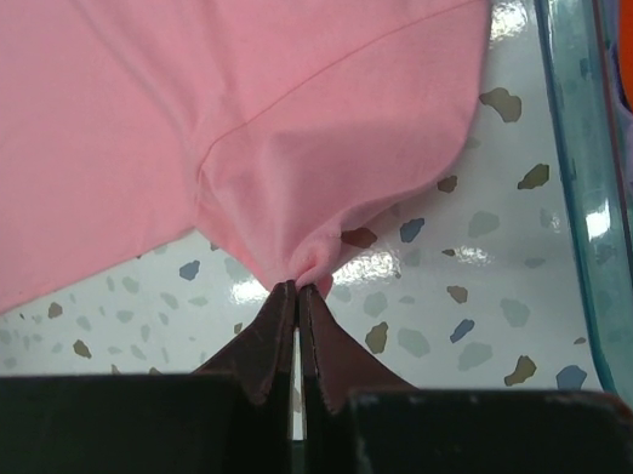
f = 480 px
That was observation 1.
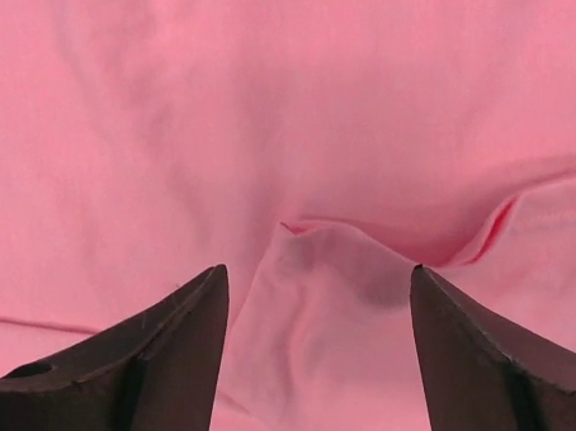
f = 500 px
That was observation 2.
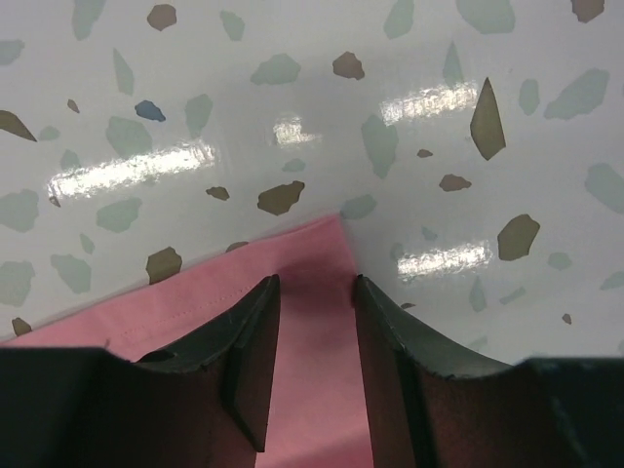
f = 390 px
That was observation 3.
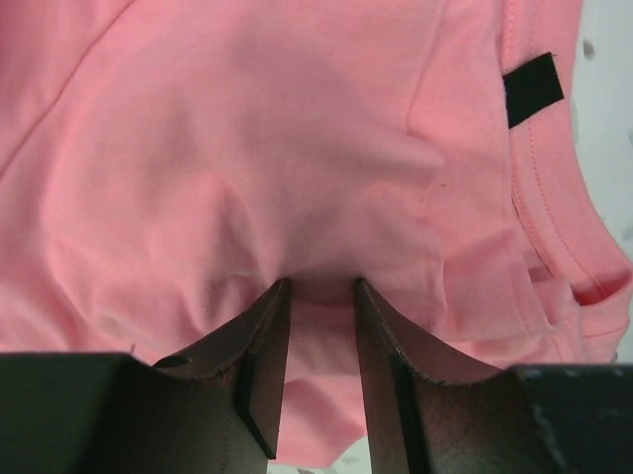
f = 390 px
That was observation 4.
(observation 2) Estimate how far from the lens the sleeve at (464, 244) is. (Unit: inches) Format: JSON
{"result_in": 7.5}
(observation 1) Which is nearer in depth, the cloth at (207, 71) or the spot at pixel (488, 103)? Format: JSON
{"result": "spot at pixel (488, 103)"}
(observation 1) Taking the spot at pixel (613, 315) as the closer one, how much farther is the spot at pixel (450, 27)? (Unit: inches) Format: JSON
{"result_in": 2.8}
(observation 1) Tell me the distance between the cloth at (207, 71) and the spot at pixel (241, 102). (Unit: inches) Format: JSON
{"result_in": 1.1}
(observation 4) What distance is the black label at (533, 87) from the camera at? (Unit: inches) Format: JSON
{"result_in": 4.6}
